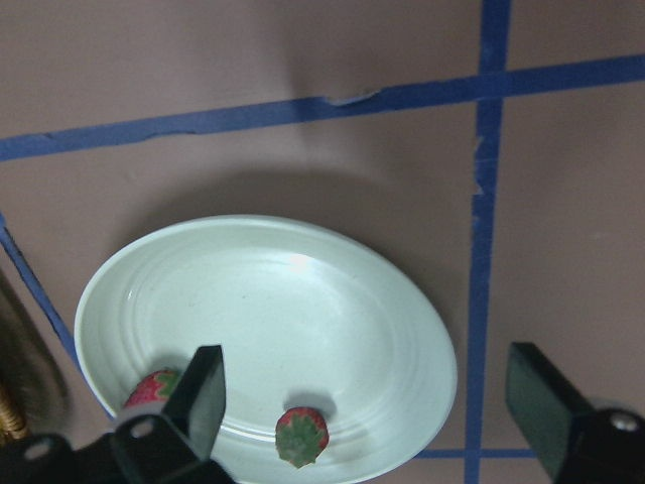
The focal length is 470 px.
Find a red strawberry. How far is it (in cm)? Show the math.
Position in the image: (300, 429)
Edges: (276, 444), (326, 427)
Span in the image = √((326 - 276)² + (444 - 427)²) = 53 px
Physical span ≈ 3.0 cm
Distance from the camera = focal length × physical span / span in the image = 470 × 3.0 / 53 = 26.6 cm
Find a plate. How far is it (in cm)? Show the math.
Position in the image: (320, 327)
Edges: (108, 260), (434, 435)
Span in the image = √((434 - 108)² + (435 - 260)²) = 370 px
Physical span ≈ 18.8 cm
Distance from the camera = focal length × physical span / span in the image = 470 × 18.8 / 370 = 23.9 cm
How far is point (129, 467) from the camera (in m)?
0.09
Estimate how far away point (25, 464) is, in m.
0.09
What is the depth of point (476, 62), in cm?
17.3
